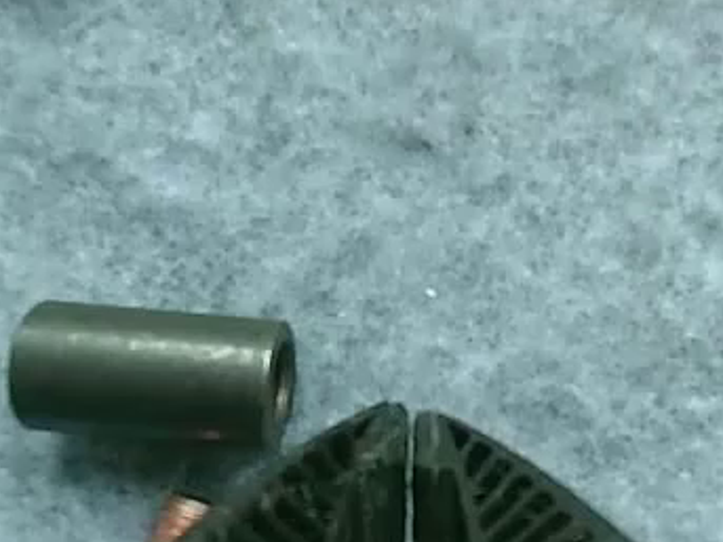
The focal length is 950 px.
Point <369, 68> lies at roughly 14.5 centimetres from the camera.
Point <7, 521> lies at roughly 14.4 centimetres from the camera.
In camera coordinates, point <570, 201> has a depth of 13.9 centimetres.
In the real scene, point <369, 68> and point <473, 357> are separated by 4.7 centimetres, point to point.
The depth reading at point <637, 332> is 13.5 centimetres.
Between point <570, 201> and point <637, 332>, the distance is 2.2 centimetres.
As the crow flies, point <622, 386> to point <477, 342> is 2.2 centimetres.
